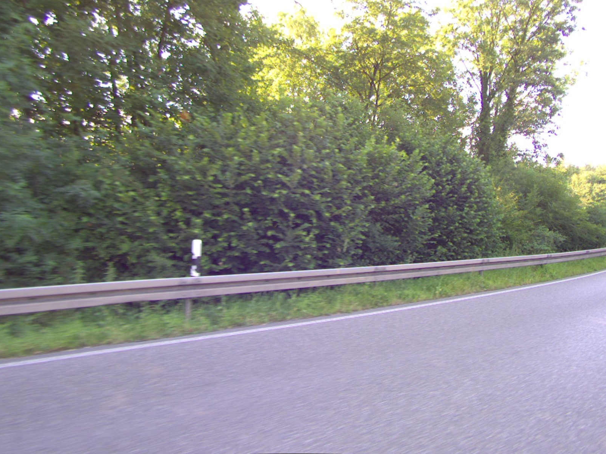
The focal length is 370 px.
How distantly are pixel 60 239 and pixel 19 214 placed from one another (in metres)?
1.07

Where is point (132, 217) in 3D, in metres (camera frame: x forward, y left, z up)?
(7.16, 3.29, 0.17)

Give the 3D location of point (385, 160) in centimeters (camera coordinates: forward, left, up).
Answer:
(1085, -240, 186)

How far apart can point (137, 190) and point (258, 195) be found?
2452 mm

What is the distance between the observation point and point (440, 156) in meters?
12.2

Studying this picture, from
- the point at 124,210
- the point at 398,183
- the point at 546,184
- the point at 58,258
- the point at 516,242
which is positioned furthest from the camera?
the point at 546,184

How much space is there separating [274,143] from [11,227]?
5357 millimetres

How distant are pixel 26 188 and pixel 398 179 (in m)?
8.92

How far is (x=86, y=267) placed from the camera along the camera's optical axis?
7.01m

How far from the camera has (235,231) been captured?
7.85 m

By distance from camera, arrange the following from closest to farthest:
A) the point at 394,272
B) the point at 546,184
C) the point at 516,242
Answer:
the point at 394,272 < the point at 516,242 < the point at 546,184

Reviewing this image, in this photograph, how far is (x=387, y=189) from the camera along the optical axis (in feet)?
33.4

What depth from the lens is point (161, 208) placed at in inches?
294

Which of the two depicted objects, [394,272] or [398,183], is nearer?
[394,272]

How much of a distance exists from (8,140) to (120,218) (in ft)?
6.51

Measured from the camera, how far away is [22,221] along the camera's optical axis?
5538 millimetres

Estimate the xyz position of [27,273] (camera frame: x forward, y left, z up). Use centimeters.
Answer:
(605, 452, -74)

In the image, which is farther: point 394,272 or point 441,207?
point 441,207

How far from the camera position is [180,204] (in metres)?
7.53

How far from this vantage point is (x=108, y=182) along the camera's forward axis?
7.15m

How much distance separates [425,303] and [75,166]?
751 cm

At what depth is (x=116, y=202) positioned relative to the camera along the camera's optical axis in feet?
23.4

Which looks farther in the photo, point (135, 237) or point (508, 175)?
point (508, 175)
